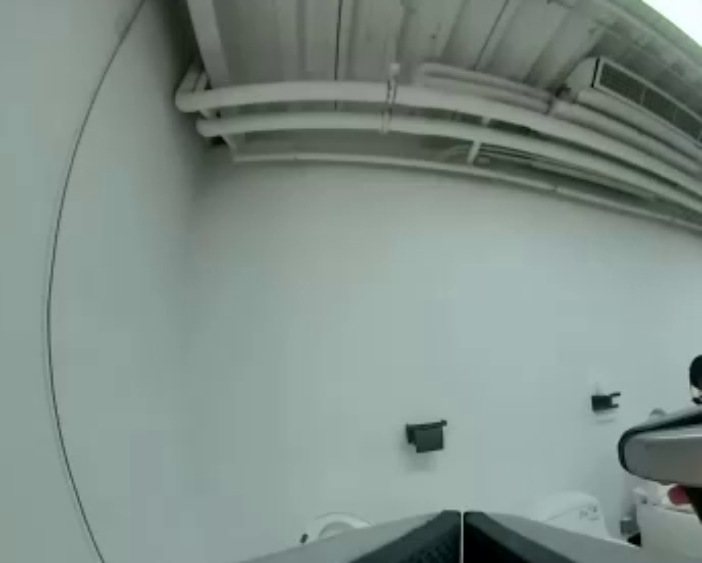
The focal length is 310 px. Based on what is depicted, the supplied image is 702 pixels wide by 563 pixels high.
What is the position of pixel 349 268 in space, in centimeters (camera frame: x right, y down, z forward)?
(-0.6, -6.7, 161.2)

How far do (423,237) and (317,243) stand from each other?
0.56 metres

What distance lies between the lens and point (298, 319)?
4.978 ft

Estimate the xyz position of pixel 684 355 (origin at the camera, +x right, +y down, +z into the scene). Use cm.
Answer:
(251.4, 42.5, 143.3)

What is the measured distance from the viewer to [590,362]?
142.6 centimetres

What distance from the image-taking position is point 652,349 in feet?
4.76

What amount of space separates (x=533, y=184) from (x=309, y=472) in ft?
6.84

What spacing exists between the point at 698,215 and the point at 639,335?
1.75 meters

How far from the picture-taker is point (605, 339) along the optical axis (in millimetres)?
1480

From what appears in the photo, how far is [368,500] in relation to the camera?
1.20 metres

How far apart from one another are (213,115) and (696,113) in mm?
2710

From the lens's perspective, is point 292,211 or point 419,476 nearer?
point 419,476

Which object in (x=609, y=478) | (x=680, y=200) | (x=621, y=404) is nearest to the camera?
(x=609, y=478)

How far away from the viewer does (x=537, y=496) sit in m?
1.15

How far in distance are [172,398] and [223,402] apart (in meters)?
0.22

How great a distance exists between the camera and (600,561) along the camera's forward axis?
37 mm

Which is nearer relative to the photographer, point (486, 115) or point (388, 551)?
point (388, 551)

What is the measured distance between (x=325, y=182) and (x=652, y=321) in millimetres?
2388

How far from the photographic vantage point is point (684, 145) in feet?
4.28

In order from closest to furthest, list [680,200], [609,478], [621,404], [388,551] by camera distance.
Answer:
[388,551], [609,478], [621,404], [680,200]

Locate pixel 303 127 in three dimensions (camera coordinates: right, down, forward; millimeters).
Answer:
(-258, -755, 1575)

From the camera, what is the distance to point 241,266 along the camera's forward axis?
161.5cm

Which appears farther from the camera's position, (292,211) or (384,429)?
(292,211)
